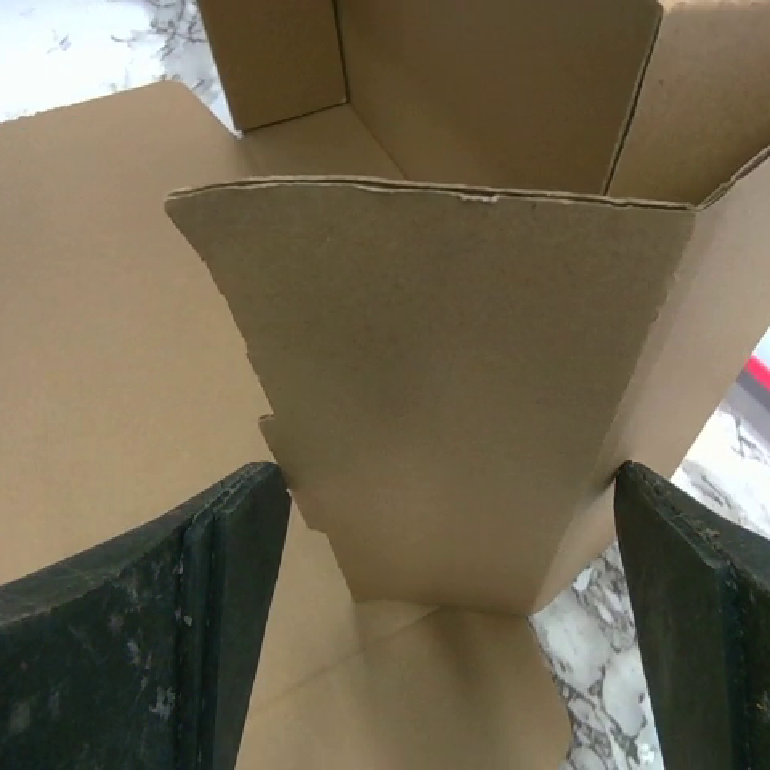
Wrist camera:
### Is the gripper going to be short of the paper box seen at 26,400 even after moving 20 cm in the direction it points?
No

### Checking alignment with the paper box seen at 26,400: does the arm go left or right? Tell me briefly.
Easy: left.

